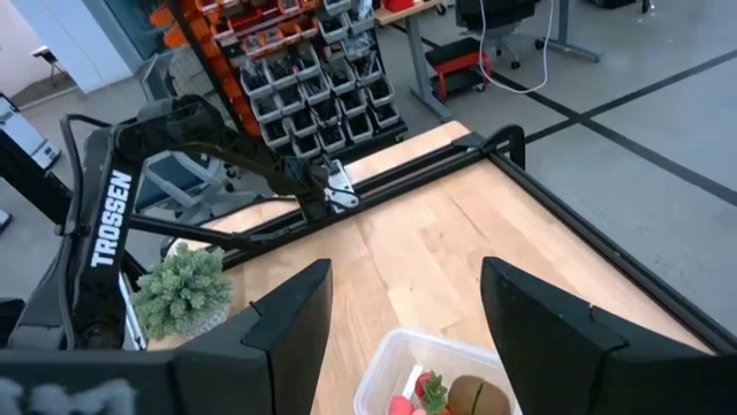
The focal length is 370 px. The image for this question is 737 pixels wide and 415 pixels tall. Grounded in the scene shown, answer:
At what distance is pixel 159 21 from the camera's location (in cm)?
221.4

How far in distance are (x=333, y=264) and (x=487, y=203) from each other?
298 mm

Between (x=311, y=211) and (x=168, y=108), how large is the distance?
0.347m

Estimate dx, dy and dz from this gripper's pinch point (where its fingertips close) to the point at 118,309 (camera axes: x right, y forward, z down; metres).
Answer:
(-0.243, 0.233, 0.074)

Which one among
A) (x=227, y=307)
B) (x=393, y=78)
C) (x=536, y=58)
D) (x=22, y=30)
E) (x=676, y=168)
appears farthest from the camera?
(x=22, y=30)

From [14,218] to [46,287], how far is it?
162.72 inches

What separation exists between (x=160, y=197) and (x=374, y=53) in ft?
4.724

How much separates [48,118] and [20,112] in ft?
1.201

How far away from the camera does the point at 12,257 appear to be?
2777 mm

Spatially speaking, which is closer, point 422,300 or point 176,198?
point 422,300

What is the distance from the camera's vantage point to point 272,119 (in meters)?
2.252

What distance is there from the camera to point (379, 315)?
56.0cm

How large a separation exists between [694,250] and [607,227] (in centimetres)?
28.8

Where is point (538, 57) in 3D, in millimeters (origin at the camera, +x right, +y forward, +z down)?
(1332, 2933, -1201)

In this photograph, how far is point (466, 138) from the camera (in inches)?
31.52

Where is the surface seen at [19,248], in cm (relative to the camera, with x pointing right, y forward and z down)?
(-271.1, 286.0, 30.3)

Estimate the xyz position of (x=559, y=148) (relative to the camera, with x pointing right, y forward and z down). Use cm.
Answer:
(104.0, 204.3, -33.5)

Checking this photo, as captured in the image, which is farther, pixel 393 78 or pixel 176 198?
pixel 393 78

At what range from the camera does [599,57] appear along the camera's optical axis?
2628 mm

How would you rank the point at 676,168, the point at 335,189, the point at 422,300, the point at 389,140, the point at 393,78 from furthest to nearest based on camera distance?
the point at 393,78 > the point at 389,140 > the point at 676,168 > the point at 335,189 > the point at 422,300

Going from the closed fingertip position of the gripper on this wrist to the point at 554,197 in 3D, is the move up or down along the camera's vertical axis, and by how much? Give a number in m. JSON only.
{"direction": "up", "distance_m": 0.037}

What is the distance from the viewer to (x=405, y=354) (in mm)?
488

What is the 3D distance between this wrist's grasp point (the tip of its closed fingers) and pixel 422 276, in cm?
49.6

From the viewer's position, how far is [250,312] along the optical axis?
71 millimetres

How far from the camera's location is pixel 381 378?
0.453m

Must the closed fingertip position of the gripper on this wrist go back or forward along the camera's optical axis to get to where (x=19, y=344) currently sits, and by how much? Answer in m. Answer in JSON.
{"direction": "forward", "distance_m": 0.196}
